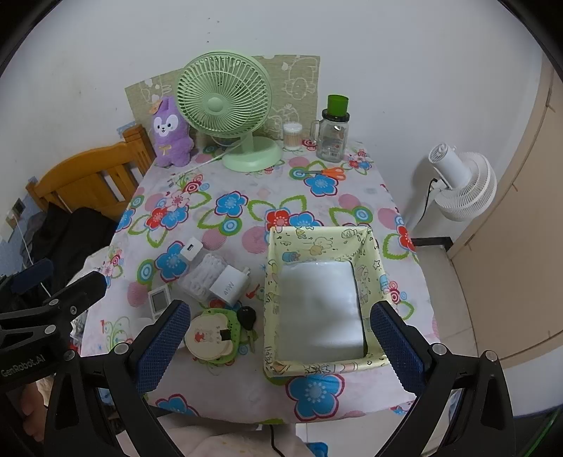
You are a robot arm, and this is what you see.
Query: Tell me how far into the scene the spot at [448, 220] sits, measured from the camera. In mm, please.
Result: Looks like 1011 millimeters.
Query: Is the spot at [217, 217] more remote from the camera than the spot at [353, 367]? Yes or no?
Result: yes
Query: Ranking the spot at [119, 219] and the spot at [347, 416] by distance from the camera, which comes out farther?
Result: The more distant is the spot at [119, 219].
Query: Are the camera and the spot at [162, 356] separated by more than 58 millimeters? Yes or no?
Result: yes
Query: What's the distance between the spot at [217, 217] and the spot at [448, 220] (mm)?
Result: Just about 1281 millimeters.
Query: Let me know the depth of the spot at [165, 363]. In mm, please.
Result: Estimated at 75 millimeters.
